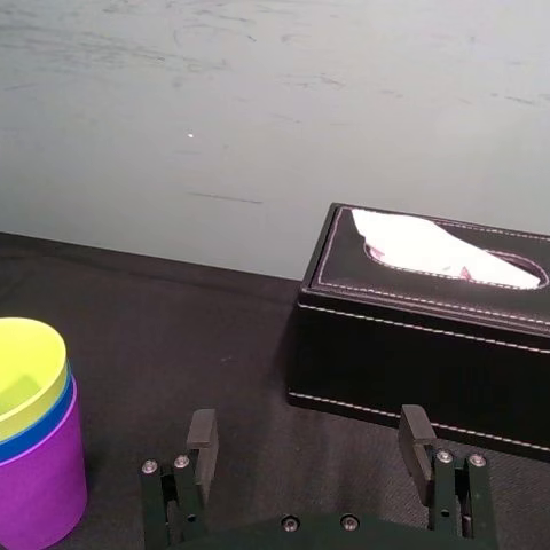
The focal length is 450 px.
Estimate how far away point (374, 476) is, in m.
0.265
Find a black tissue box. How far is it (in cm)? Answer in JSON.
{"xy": [531, 372], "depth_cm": 24.4}
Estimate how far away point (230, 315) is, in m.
0.380
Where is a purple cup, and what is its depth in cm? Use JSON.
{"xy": [29, 499], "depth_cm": 18.9}
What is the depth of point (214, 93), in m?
0.605
